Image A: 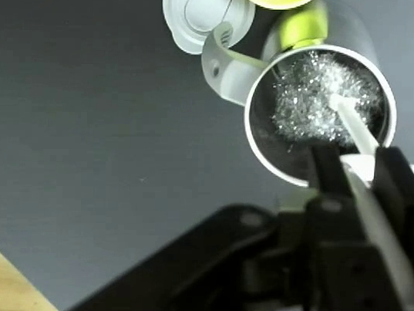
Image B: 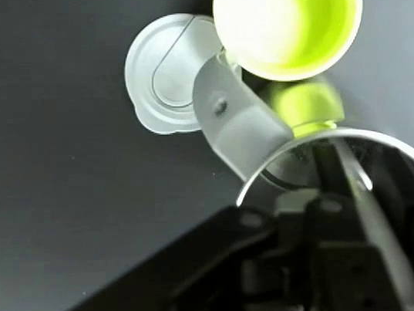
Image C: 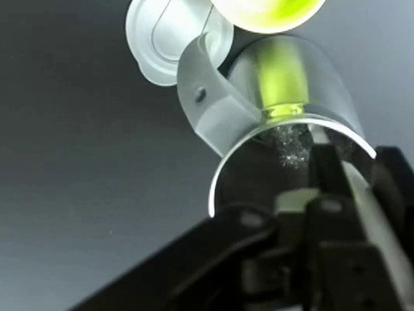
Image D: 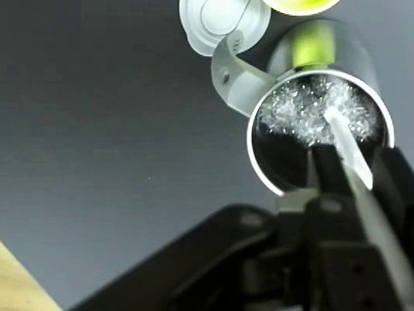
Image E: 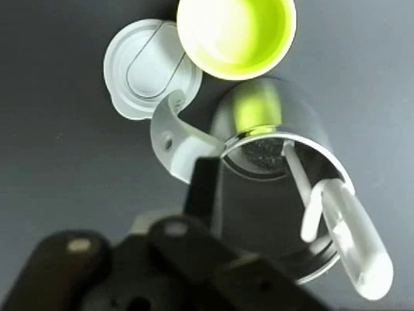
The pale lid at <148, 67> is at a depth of 49.7 cm.
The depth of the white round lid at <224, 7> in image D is 52.1 cm.
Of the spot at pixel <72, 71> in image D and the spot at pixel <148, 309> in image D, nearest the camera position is the spot at pixel <148, 309> in image D.
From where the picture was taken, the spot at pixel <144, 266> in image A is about 10.7 cm away.
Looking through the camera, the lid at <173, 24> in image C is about 45.1 cm away.
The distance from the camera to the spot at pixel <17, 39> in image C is 47.6 cm.
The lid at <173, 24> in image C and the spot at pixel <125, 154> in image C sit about 12.4 cm from each other.
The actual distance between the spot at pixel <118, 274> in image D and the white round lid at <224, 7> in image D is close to 32.5 cm.
